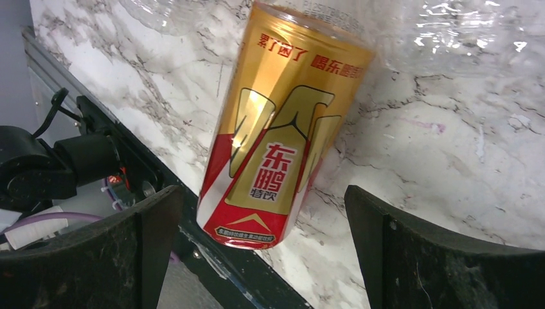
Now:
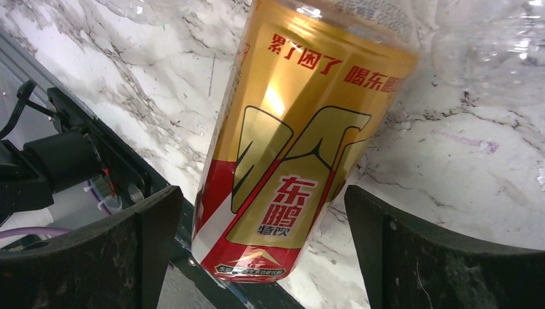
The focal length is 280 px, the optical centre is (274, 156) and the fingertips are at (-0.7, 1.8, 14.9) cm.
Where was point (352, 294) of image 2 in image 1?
[339, 274]
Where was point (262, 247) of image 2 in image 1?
[254, 210]
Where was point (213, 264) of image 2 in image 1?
[214, 226]
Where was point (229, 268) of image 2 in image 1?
[227, 231]
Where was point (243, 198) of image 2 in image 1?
[239, 164]
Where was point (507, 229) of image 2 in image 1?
[458, 199]
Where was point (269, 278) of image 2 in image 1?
[261, 244]
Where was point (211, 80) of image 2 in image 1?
[219, 83]
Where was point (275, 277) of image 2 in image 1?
[266, 243]
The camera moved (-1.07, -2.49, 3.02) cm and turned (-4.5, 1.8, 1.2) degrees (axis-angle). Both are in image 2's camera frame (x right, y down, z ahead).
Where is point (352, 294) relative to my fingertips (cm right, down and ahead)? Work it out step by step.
Match in image 1: (339, 274)
Lens distortion: small
Corrected for the turn = (339, 274) rotated by (4.5, -1.8, -1.2) degrees = (330, 247)
Disparity in y = 247 − 294 = -47 px
Pixels from centre = 247 − 156 = 91 px
Depth = (focal length × move down − pixels from centre × move ahead) ÷ disparity = (280 × (-2.49) − 91 × 3.02) ÷ (-47) = (-697.2 − 274.82) ÷ (-47) = -972.02 ÷ (-47) = 20.7 cm
Right of the camera = (x − centre x) × depth ÷ focal length = (352 − 274) × 20.7 ÷ 280 = 5.8 cm
Down from the camera = (y − centre y) × depth ÷ focal length = (294 − 156) × 20.7 ÷ 280 = 10.2 cm
From the fingertips = (right, down, depth) − fingertips = (5.8, 10.2, 20.7) − (-0.7, 1.8, 14.9) = (6.5, 8.4, 5.8) cm
Between the fingers? no
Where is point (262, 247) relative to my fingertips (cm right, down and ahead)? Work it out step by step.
Match in image 1: (254, 210)
Lens distortion: small
Corrected for the turn = (254, 210) rotated by (4.5, -1.8, -1.2) degrees = (246, 188)
Disparity in y = 188 − 247 = -59 px
Pixels from centre = 188 − 156 = 32 px
Depth = (focal length × move down − pixels from centre × move ahead) ÷ disparity = (280 × (-2.49) − 32 × 3.02) ÷ (-59) = (-697.2 − 96.64) ÷ (-59) = -793.84 ÷ (-59) = 13.5 cm
Right of the camera = (x − centre x) × depth ÷ focal length = (262 − 274) × 13.5 ÷ 280 = -0.6 cm
Down from the camera = (y − centre y) × depth ÷ focal length = (247 − 156) × 13.5 ÷ 280 = 4.4 cm
From the fingertips = (right, down, depth) − fingertips = (-0.6, 4.4, 13.5) − (-0.7, 1.8, 14.9) = (0.1, 2.6, -1.4) cm
Between the fingers? maybe
